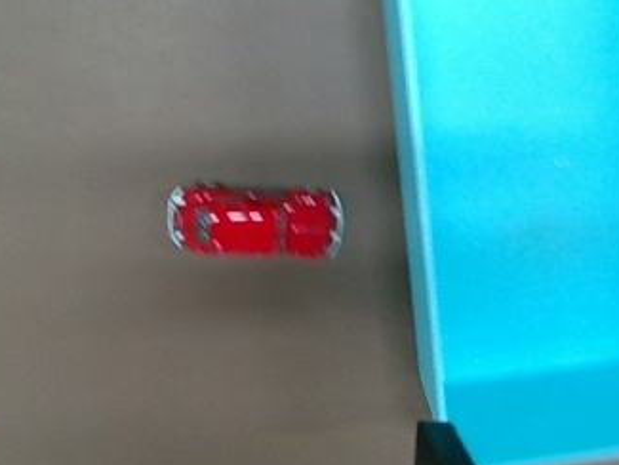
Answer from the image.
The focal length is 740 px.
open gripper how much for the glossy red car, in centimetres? I'd estimate 4.5 centimeters.
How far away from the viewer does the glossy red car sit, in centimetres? The depth is 47.5 centimeters.
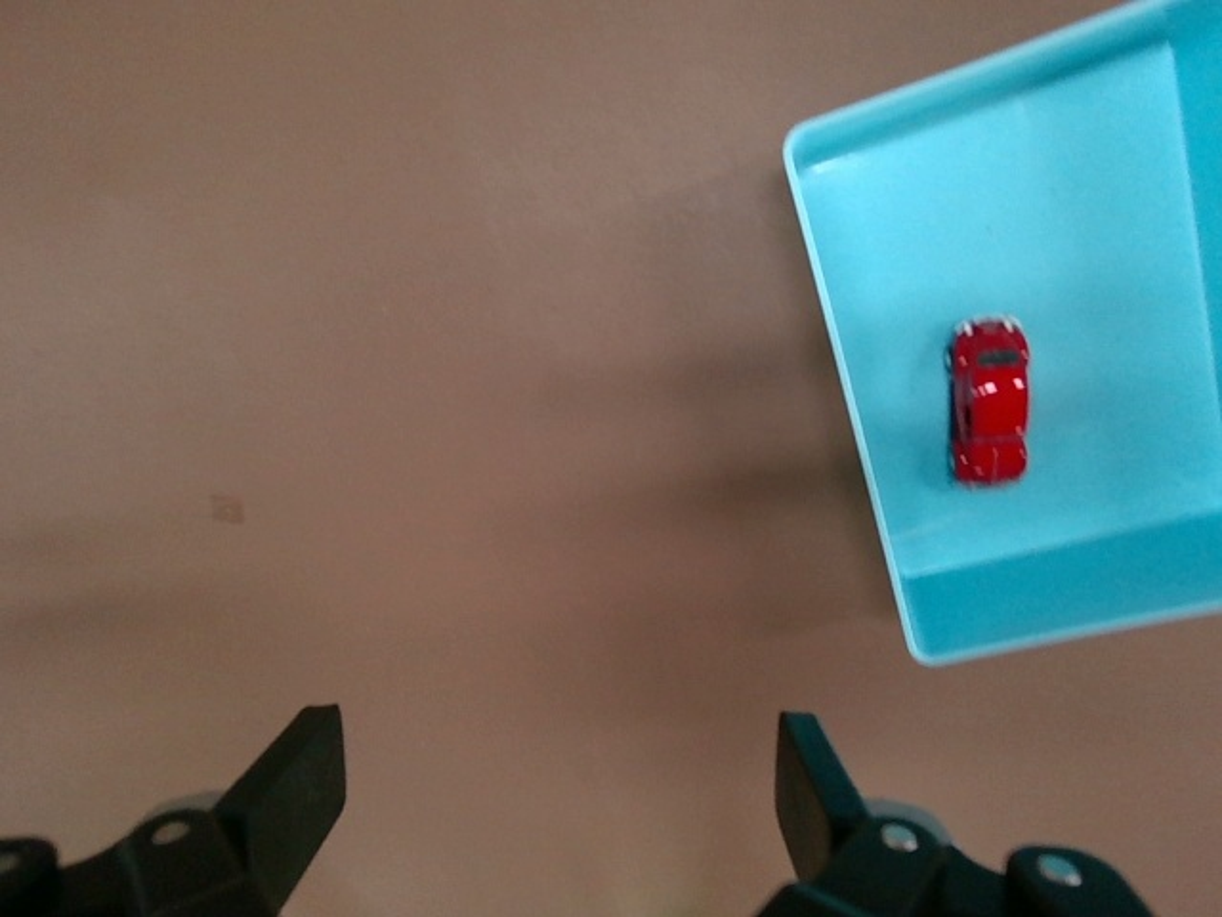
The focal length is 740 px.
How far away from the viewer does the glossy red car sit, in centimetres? The depth is 45.8 centimeters.
